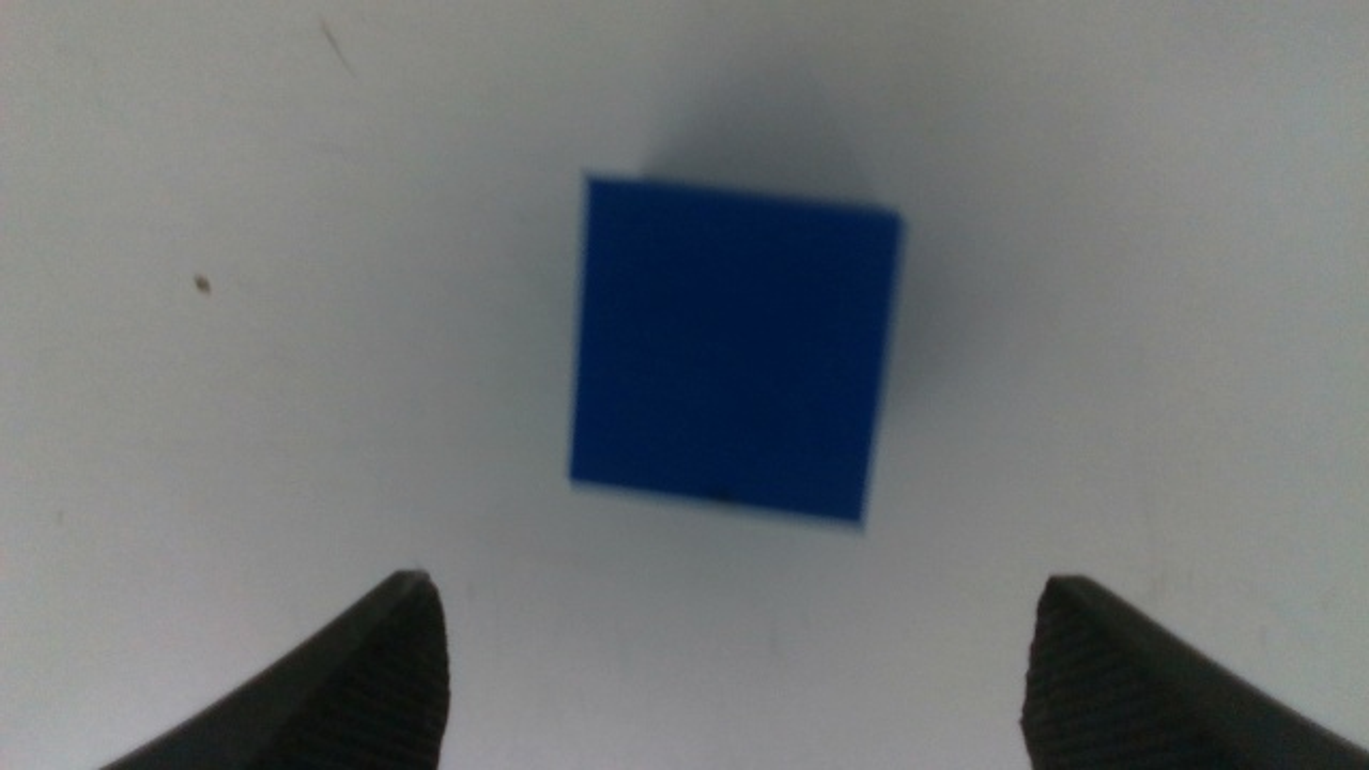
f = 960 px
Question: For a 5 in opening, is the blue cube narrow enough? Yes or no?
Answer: Yes.

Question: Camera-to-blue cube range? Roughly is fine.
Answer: Maybe 6 in.

